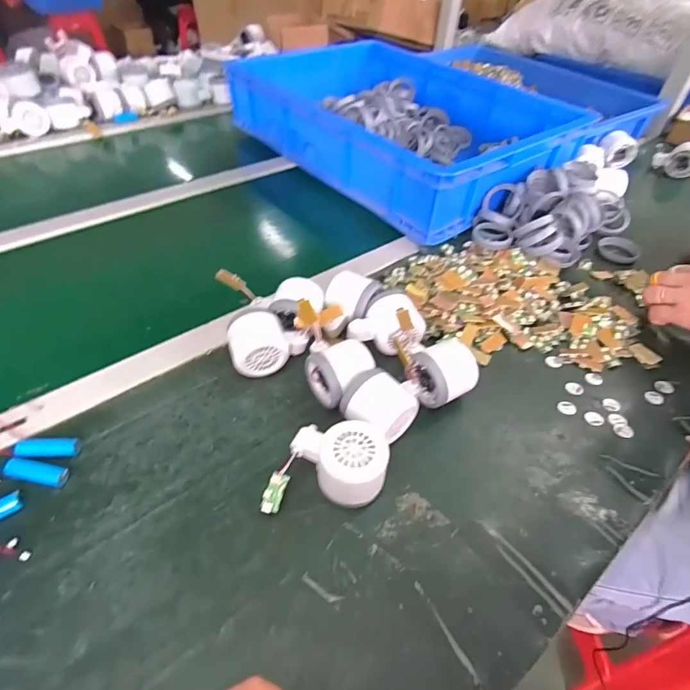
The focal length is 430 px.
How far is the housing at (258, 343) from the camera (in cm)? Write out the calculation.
Edge pixels: (258, 309), (258, 378)
True size ≈ 7.5 cm
Apparent size = 378 - 309 = 69 px
Depth = focal length × true size / apparent size = 430 × 7.5 / 69 = 46.7 cm
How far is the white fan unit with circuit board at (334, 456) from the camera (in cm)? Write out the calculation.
Edge pixels: (270, 477), (387, 468)
True size ≈ 10.3 cm
Apparent size = √((387 - 270)² + (477 - 468)²) = 117 px
Depth = focal length × true size / apparent size = 430 × 10.3 / 117 = 37.9 cm
